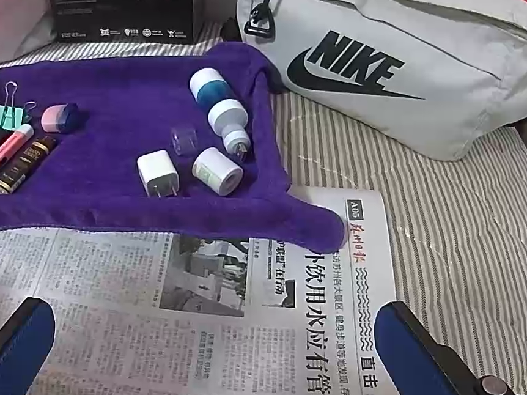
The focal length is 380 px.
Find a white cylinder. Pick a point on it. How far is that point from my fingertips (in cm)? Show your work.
Where the fingertips would meet: at (218, 297), depth: about 12.9 cm
White cylinder: at (217, 171), depth: about 29.9 cm
Forward = object depth - fingertip depth = 29.9 - 12.9 = 17.0 cm
Right of the fingertips: about 0.1 cm
Down from the fingertips: about -5.4 cm
Total distance = sqrt(forward^2 + right^2 + down^2) = sqrt(17.0^2 + 0.1^2 + (-5.4)^2) = 17.8 cm
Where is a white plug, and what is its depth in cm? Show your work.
Location: (158, 174)
Edge pixels: (141, 181), (176, 169)
Apparent span = sqrt((176 - 141)^2 + (181 - 169)^2) = 37 px
Actual span: about 2.9 cm
Depth = focal length * actual span / apparent span = 380 * 2.9 / 37 = 29.8 cm
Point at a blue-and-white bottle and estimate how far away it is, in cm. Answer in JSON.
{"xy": [209, 88], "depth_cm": 36.0}
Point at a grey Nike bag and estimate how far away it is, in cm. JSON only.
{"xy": [398, 35], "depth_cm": 30.4}
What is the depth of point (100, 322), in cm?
24.6
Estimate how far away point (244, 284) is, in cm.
26.9
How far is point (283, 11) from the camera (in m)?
0.353
